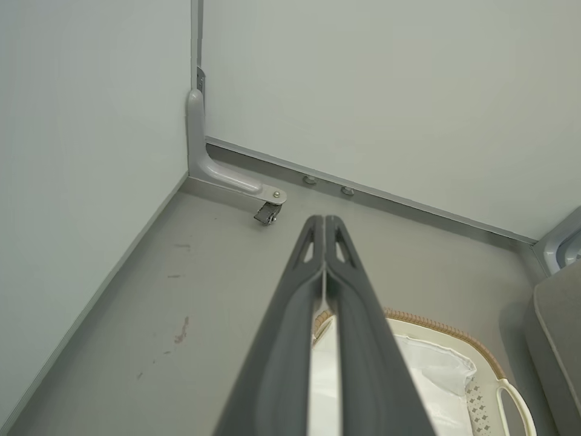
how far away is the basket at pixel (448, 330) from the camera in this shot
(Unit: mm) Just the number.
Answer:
429
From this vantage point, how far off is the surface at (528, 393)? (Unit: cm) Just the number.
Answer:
53.9
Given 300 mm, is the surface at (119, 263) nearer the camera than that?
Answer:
no
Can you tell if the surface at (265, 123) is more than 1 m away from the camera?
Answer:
no
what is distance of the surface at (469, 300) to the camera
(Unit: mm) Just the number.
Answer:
667
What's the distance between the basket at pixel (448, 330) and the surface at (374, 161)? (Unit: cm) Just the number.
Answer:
40.0
